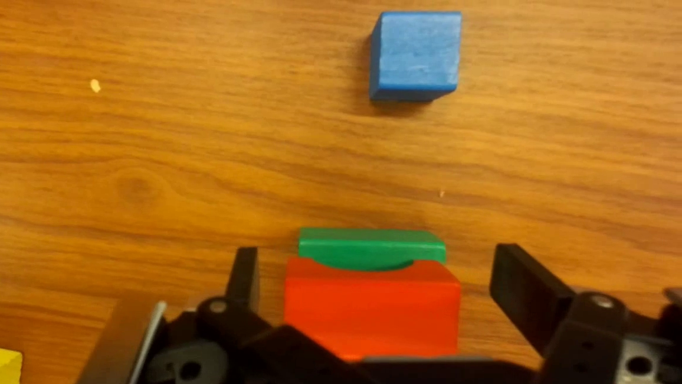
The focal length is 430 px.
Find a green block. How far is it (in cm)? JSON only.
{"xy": [371, 250], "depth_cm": 18.5}
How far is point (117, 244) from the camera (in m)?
0.221
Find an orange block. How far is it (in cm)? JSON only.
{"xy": [371, 313], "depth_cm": 16.4}
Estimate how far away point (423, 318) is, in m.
0.163
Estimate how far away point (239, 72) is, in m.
0.206
